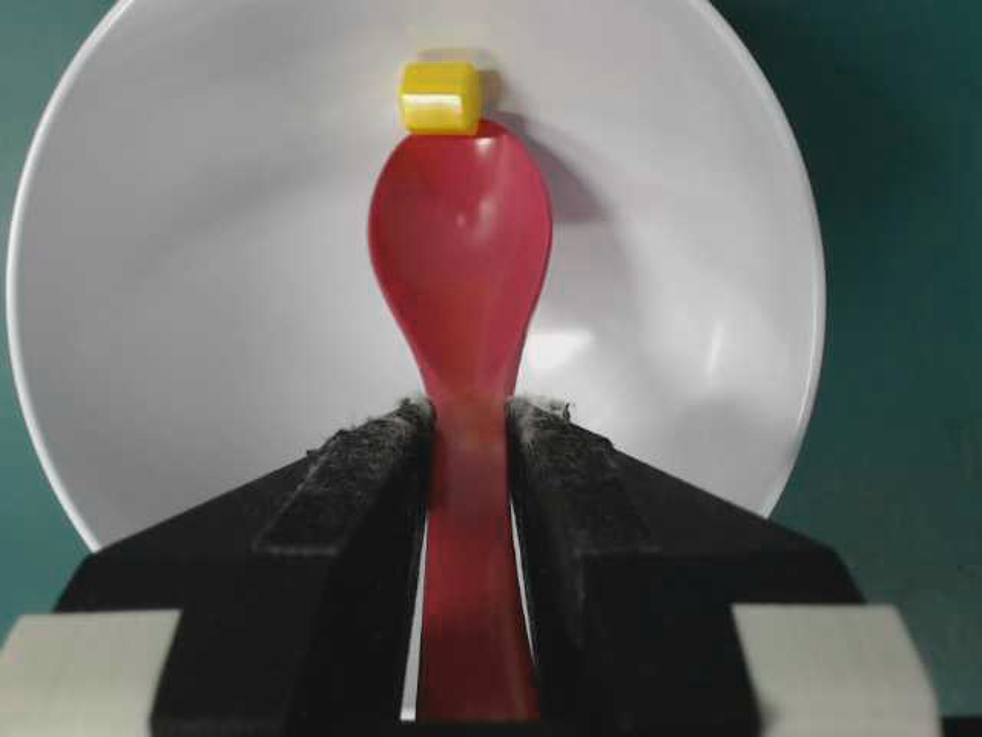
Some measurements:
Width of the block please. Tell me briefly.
Around 1.7 cm, I'd say.

